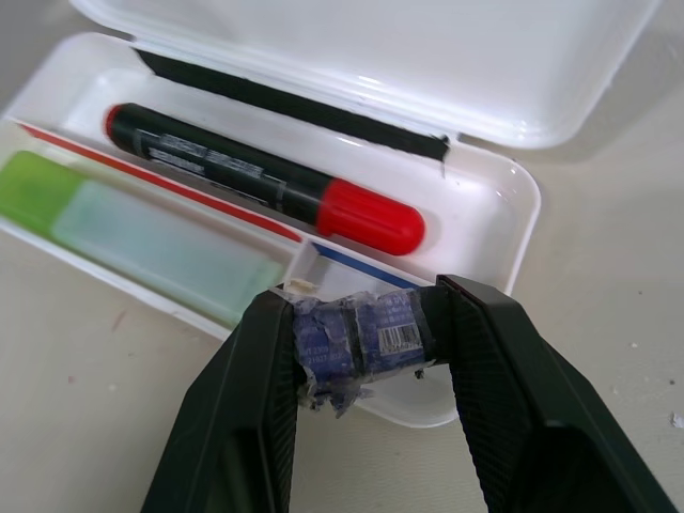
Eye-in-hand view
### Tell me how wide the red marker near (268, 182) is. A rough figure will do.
Roughly 17 mm

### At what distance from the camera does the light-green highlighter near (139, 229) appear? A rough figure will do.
Roughly 151 mm

